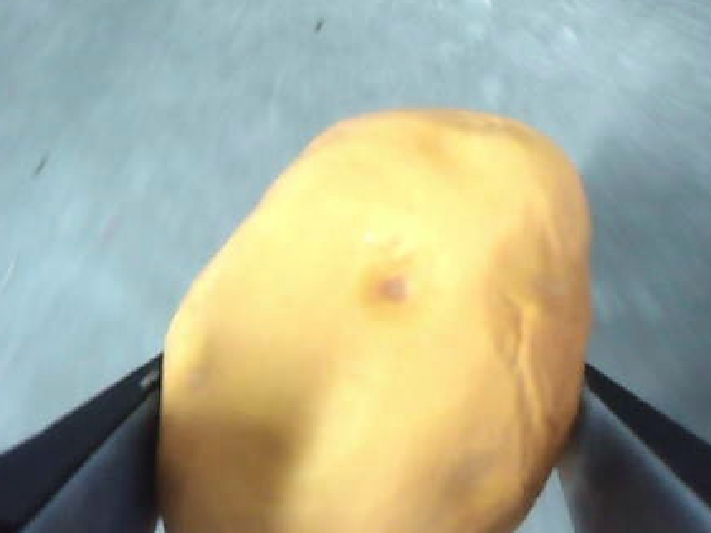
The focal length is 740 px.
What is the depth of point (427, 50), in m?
0.27
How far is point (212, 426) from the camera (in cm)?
9.1
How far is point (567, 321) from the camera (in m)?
0.10
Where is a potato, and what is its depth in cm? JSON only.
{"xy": [386, 361], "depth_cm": 8.7}
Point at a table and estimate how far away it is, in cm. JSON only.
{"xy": [73, 80], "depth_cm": 30.4}
